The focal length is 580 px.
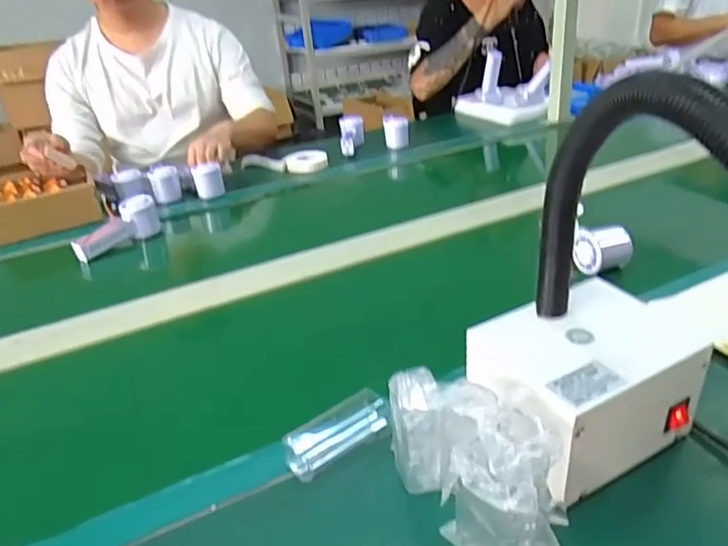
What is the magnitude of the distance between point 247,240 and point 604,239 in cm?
114.8

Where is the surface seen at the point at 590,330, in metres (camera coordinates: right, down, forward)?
(0.195, 0.050, 0.497)

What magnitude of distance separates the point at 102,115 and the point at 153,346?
0.90m

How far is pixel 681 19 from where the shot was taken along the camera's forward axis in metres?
1.88

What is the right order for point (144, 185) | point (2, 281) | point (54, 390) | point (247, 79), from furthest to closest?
point (247, 79) > point (144, 185) > point (2, 281) > point (54, 390)

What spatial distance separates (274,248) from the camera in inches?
68.57

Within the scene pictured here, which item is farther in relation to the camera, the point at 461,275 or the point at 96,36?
the point at 96,36

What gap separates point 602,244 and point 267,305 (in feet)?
1.53

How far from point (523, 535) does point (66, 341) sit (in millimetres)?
654

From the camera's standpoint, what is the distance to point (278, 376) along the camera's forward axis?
828 mm

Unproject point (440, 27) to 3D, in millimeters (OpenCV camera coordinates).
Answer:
(214, -687, 1630)

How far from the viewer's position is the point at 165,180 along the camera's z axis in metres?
1.13

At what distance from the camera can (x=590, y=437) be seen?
43.2 cm

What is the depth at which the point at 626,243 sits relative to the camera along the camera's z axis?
767 mm

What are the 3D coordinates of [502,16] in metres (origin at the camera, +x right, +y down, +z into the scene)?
(0.338, -0.626, 1.414)

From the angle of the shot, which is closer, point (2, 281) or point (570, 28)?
point (2, 281)

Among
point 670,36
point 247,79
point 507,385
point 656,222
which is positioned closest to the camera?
point 507,385

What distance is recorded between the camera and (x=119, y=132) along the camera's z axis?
143.4 centimetres

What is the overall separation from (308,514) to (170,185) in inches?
27.88

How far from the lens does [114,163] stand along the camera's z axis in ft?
5.12

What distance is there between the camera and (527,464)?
0.38 metres

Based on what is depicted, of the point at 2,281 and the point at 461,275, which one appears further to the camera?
the point at 2,281

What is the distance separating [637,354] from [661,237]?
1.413 ft
